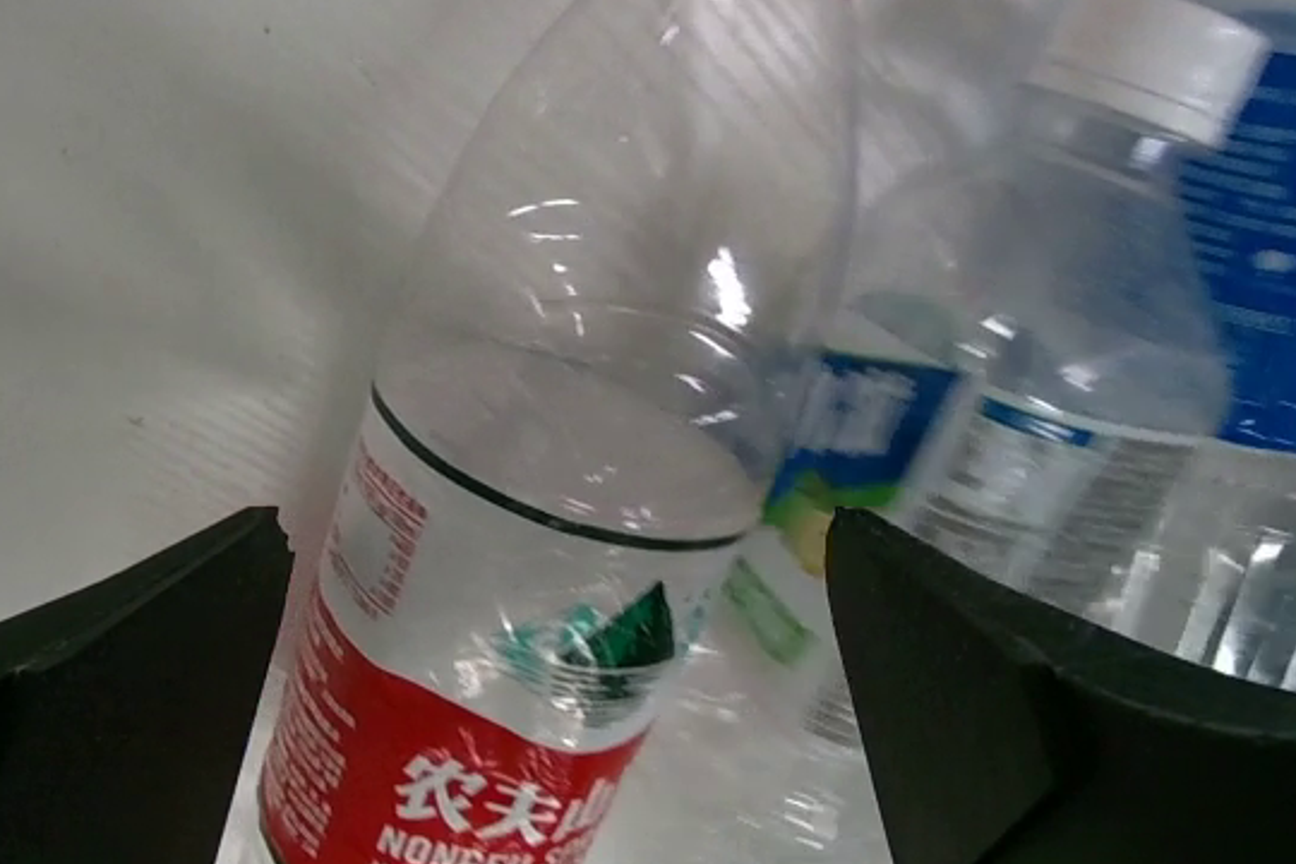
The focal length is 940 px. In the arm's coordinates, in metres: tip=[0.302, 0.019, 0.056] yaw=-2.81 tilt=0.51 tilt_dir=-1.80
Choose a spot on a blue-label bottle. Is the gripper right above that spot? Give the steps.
Blue-label bottle: at (1285, 243)
Spot straight below the gripper: (553, 526)
Gap right in the image ≈ 0.120 m
Gap up in the image ≈ 0.039 m
Image right, in the arm's axes = (cos(yaw), sin(yaw)) = (cos(-2.81), sin(-2.81)) = (-0.946, -0.326)
Image up, in the arm's axes = (-sin(yaw), cos(yaw)) = (0.326, -0.946)
Move = gap right · image right + gap up · image up = 0.120 · (-0.946, -0.326) + 0.039 · (0.326, -0.946) = (-0.101, -0.076) m
Goal = tip + move = (0.302, 0.019) + (-0.101, -0.076) = (0.201, -0.057) m
Length of the move = √((-0.101)² + (-0.076)²) = 0.126 m
Lined up (within 0.02 m)? 0.126 ≥ 0.02, so no
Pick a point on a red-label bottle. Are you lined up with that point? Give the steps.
Red-label bottle: at (536, 651)
Spot straight below the gripper: (553, 526)
Gap right in the image ≈ -0.007 m
Gap up in the image ≈ -0.011 m
Image right, in the arm's axes = (cos(yaw), sin(yaw)) = (cos(-2.81), sin(-2.81)) = (-0.946, -0.326)
Image up, in the arm's axes = (-sin(yaw), cos(yaw)) = (0.326, -0.946)
Move = gap right · image right + gap up · image up = -0.007 · (-0.946, -0.326) + (-0.011) · (0.326, -0.946) = (0.003, 0.013) m
Goal = tip + move = (0.302, 0.019) + (0.003, 0.013) = (0.305, 0.032) m
Length of the move = √(0.003² + 0.013²) = 0.013 m
Lined up (within 0.02 m)? 0.013 < 0.02, so yes
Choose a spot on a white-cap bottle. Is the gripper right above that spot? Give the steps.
White-cap bottle: at (1088, 387)
Spot straight below the gripper: (553, 526)
Gap right in the image ≈ 0.080 m
Gap up in the image ≈ 0.022 m
Image right, in the arm's axes = (cos(yaw), sin(yaw)) = (cos(-2.81), sin(-2.81)) = (-0.946, -0.326)
Image up, in the arm's axes = (-sin(yaw), cos(yaw)) = (0.326, -0.946)
Move = gap right · image right + gap up · image up = 0.080 · (-0.946, -0.326) + 0.022 · (0.326, -0.946) = (-0.069, -0.047) m
Goal = tip + move = (0.302, 0.019) + (-0.069, -0.047) = (0.233, -0.028) m
Length of the move = √((-0.069)² + (-0.047)²) = 0.083 m
Lined up (within 0.02 m)? 0.083 ≥ 0.02, so no
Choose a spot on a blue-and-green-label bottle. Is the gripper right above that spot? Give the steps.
Blue-and-green-label bottle: at (853, 435)
Spot straight below the gripper: (553, 526)
Gap right in the image ≈ 0.047 m
Gap up in the image ≈ 0.013 m
Image right, in the arm's axes = (cos(yaw), sin(yaw)) = (cos(-2.81), sin(-2.81)) = (-0.946, -0.326)
Image up, in the arm's axes = (-sin(yaw), cos(yaw)) = (0.326, -0.946)
Move = gap right · image right + gap up · image up = 0.047 · (-0.946, -0.326) + 0.013 · (0.326, -0.946) = (-0.040, -0.028) m
Goal = tip + move = (0.302, 0.019) + (-0.040, -0.028) = (0.262, -0.009) m
Length of the move = √((-0.040)² + (-0.028)²) = 0.049 m
Lined up (within 0.02 m)? 0.049 ≥ 0.02, so no
